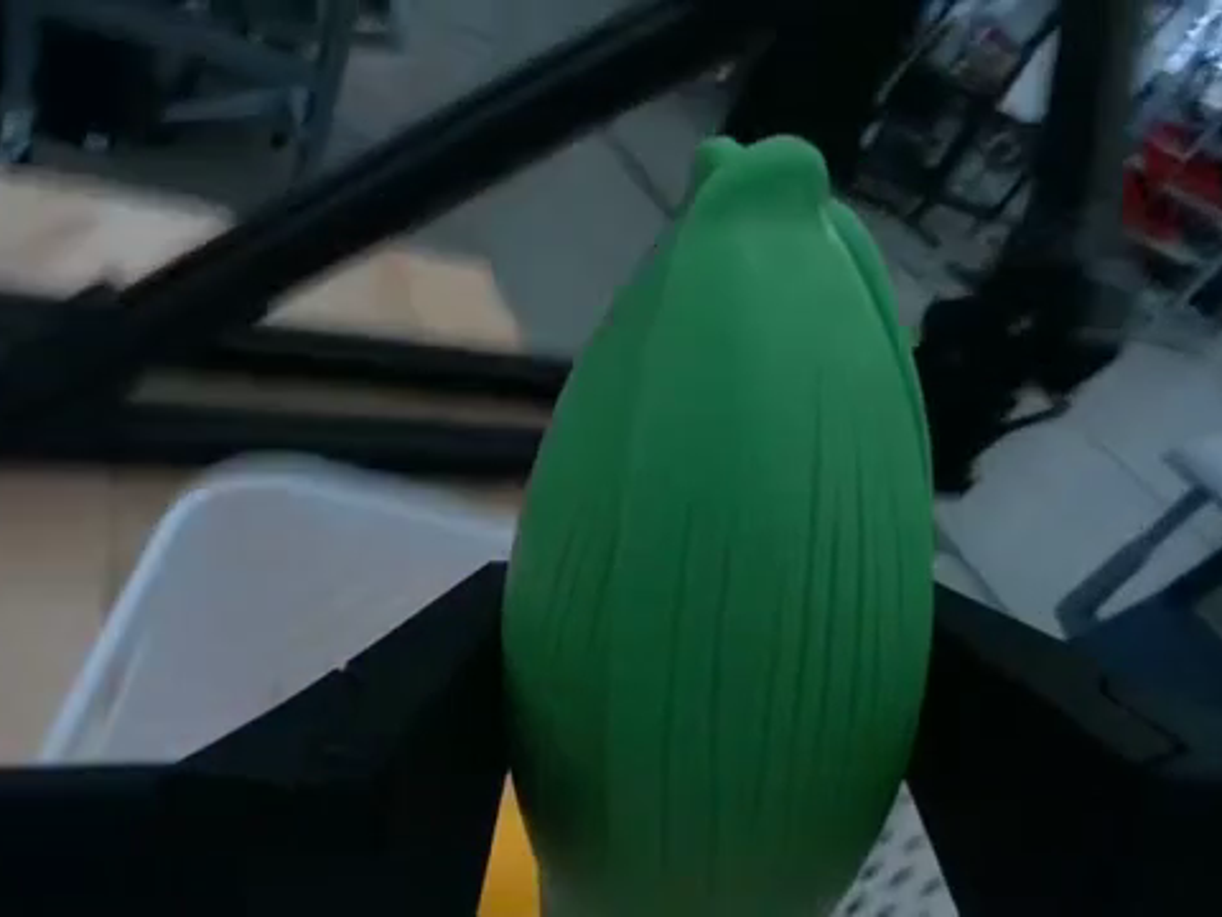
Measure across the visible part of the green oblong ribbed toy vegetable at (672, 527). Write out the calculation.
True size: about 4.0 cm
Opposite edges: (520, 527), (930, 527)
Size in the image = 930 - 520 = 410 px
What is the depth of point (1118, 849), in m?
0.060
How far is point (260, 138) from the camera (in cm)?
237.1
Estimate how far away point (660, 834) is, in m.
0.077
